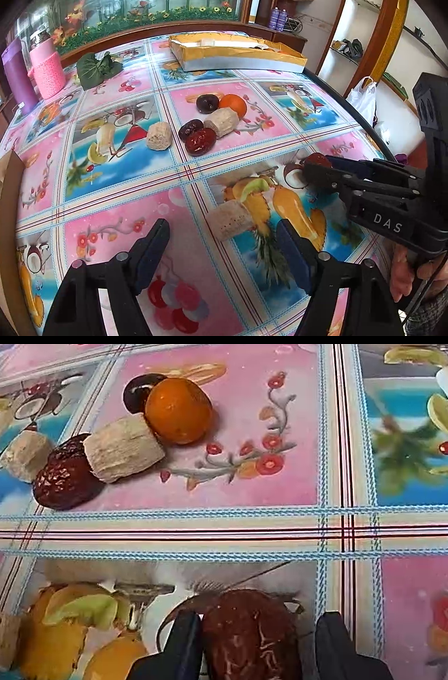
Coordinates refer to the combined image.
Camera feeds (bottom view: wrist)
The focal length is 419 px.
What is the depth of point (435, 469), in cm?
16.1
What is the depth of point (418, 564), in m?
0.14
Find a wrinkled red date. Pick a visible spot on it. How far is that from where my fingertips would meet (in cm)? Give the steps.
Where the fingertips would meet: pixel (258, 628), depth ≈ 12.9 cm
Wrinkled red date: pixel (254, 672), depth ≈ 10.1 cm
Ahead = object depth - fingertip depth = 10.1 - 12.9 = -2.8 cm
Right of the fingertips ≈ -0.1 cm
Down from the fingertips ≈ 0.4 cm
Straight-line distance = √(ahead² + right² + down²) = √((-2.8)² + (-0.1)² + 0.4²) = 2.8 cm
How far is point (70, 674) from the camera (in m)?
0.14
